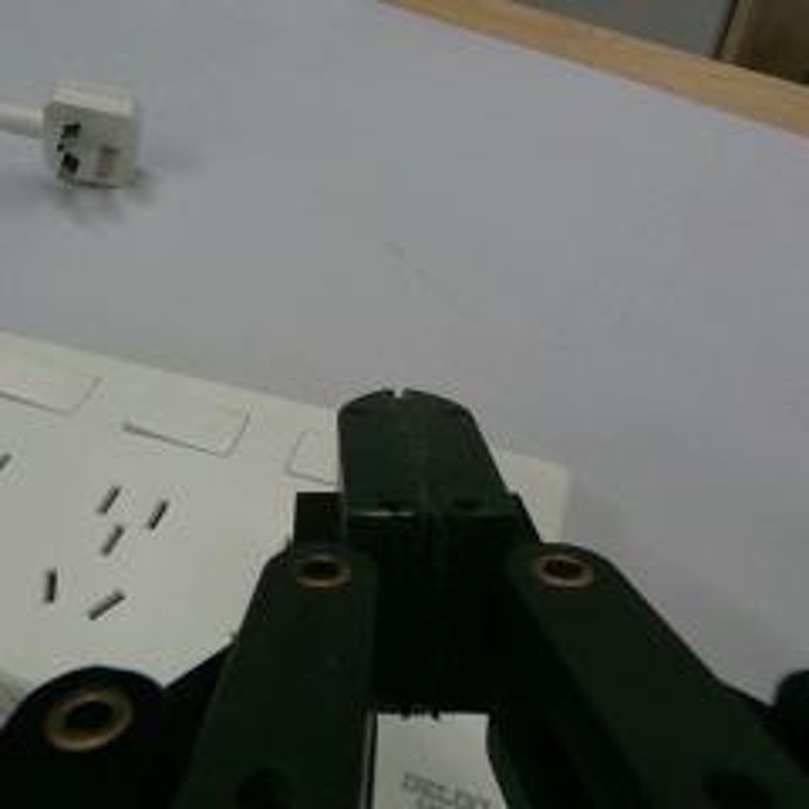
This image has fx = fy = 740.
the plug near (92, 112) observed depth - 27.8 centimeters
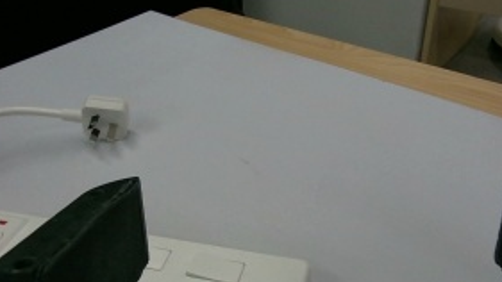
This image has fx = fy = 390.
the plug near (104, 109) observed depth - 32.2 centimeters
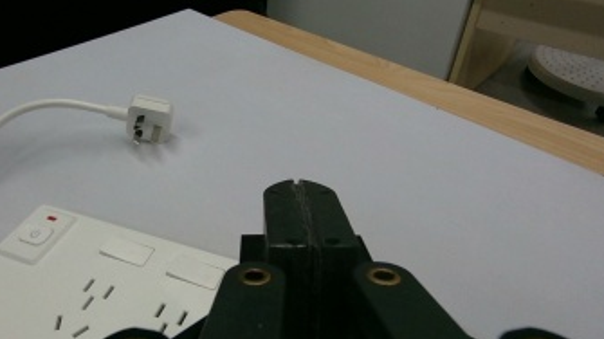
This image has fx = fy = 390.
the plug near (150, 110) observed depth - 31.7 centimeters
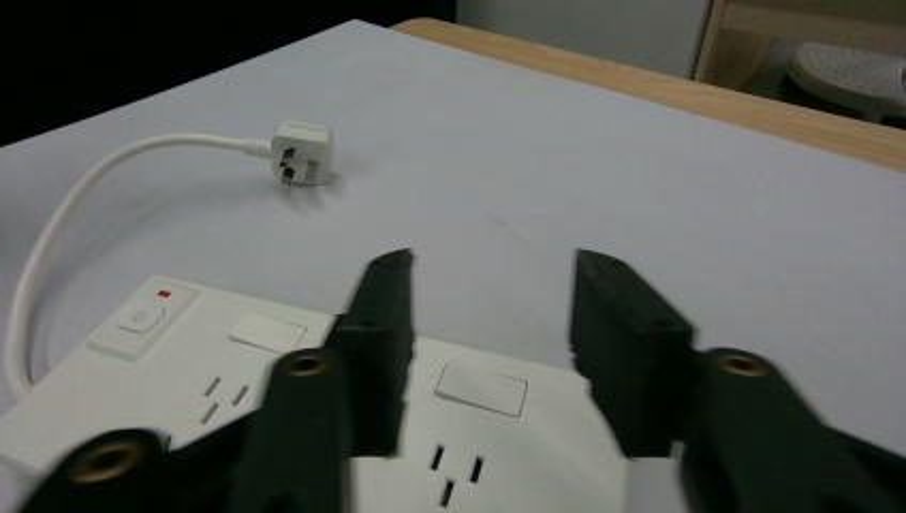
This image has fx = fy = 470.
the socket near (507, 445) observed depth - 14.2 centimeters
